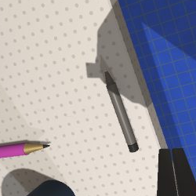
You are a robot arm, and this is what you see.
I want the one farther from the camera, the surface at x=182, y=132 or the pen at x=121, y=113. The surface at x=182, y=132
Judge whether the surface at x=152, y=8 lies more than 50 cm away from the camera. Yes
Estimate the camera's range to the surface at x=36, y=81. 32.5 cm
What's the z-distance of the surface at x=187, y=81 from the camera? 92.0 cm
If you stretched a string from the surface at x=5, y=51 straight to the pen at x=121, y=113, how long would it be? 14.4 cm
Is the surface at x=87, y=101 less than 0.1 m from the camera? No
